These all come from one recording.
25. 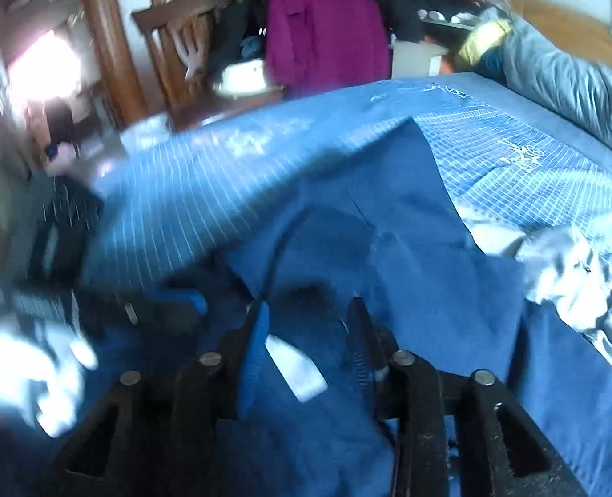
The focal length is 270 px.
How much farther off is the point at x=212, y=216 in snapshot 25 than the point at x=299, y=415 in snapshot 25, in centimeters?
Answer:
The point at x=212, y=216 in snapshot 25 sits 15.6 cm further back.
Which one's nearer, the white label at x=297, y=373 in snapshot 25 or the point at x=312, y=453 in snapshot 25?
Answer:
Going with the point at x=312, y=453 in snapshot 25.
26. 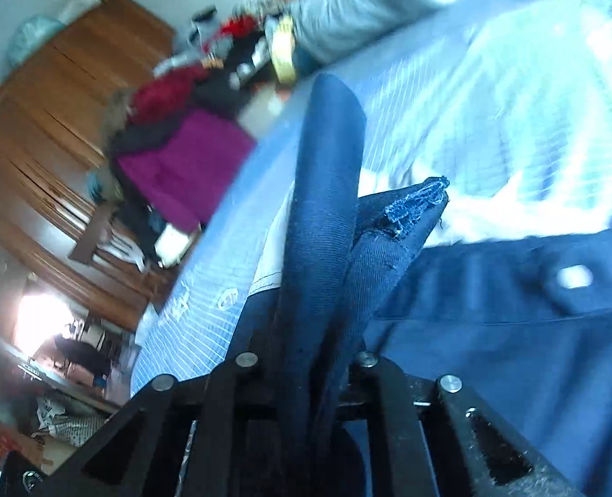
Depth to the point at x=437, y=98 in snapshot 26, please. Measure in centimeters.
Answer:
Maybe 32.4 cm.
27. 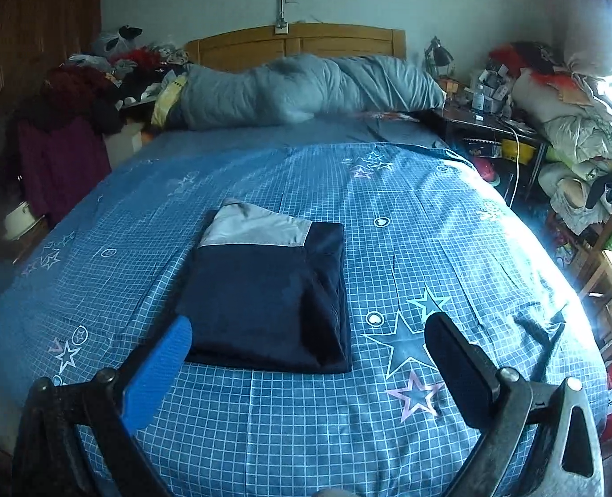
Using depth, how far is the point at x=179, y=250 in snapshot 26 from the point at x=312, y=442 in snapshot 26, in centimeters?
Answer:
It's about 121.8 cm.
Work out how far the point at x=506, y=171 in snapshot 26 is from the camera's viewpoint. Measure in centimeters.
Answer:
Roughly 18.9 cm from the viewpoint.
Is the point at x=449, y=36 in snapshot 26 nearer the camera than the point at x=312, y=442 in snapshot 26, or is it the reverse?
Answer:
The point at x=312, y=442 in snapshot 26.
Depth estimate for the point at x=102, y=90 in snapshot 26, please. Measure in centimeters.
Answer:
Maybe 118.1 cm.
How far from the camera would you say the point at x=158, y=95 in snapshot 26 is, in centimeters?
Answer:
Depth: 98.7 cm.
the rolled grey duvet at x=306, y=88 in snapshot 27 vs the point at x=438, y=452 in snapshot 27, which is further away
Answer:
The rolled grey duvet at x=306, y=88 in snapshot 27 is the more distant one.
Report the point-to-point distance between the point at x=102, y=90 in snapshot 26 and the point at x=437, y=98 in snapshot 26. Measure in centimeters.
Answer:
Around 191.4 cm, point to point.
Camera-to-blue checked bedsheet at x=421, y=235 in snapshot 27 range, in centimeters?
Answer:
About 53.0 cm from the camera.
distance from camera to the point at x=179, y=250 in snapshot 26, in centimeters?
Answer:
Around 114.2 cm.
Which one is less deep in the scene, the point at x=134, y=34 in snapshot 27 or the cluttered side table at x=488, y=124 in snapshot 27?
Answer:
The cluttered side table at x=488, y=124 in snapshot 27 is closest.
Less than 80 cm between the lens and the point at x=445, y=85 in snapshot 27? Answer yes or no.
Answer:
No
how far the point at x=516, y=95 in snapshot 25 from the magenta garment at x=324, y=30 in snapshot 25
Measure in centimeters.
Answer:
Around 75.5 cm, point to point.
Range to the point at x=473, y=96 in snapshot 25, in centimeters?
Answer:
I'd estimate 61.2 cm.
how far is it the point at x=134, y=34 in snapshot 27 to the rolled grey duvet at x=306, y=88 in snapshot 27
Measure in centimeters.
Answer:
158.1 cm or so.
